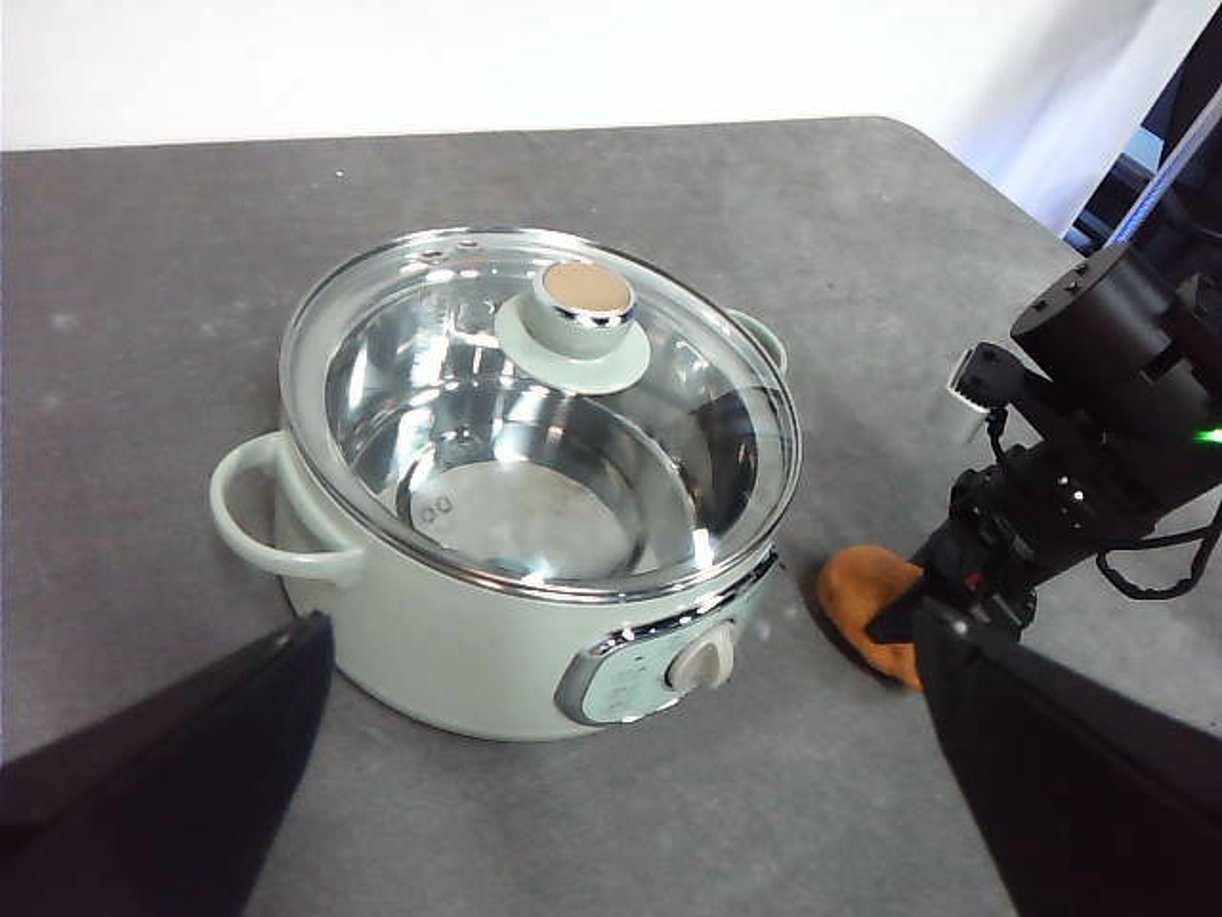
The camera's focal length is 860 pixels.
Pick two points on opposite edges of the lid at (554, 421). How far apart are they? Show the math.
Real size ~ 23.4 cm
Edges: (292, 323), (783, 507)
Size in the image = sqrt((783 - 292)**2 + (507 - 323)**2) = 524 px
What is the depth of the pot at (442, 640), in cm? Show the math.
Real size ~ 22.8 cm
Edges: (278, 366), (754, 602)
Size in the image = sqrt((754 - 278)**2 + (602 - 366)**2) = 531 px
Depth = focal length * real size / size in the image = 860 * 22.8 / 531 = 36.9 cm
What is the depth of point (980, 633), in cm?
11.8
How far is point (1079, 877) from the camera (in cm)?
9.5
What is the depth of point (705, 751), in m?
0.450
